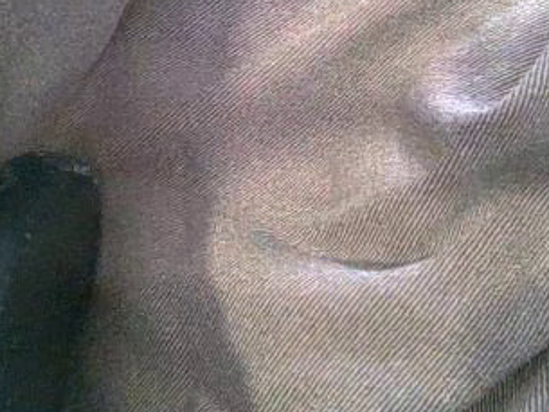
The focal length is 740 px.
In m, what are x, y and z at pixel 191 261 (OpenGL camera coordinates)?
(-0.010, -0.007, -0.091)

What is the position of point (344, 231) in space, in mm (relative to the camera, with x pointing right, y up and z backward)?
(8, -3, -85)

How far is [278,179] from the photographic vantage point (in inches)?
3.58

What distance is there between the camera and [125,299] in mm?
94

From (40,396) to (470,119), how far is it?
54 mm

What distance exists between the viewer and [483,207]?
0.258 ft

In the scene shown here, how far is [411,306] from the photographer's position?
80 millimetres

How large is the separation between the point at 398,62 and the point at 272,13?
19mm

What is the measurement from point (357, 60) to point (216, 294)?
0.033m

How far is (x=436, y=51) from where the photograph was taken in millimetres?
83

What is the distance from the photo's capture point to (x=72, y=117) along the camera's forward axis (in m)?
0.096

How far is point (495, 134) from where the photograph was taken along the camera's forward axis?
7.5cm

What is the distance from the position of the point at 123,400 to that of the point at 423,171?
0.045 m

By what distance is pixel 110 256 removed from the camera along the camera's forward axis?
9.6 centimetres

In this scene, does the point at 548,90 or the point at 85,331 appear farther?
the point at 85,331

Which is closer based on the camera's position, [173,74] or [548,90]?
[548,90]

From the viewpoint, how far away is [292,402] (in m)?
0.082

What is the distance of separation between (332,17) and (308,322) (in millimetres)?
37

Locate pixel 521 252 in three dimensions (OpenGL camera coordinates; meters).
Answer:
(0.025, -0.005, -0.076)
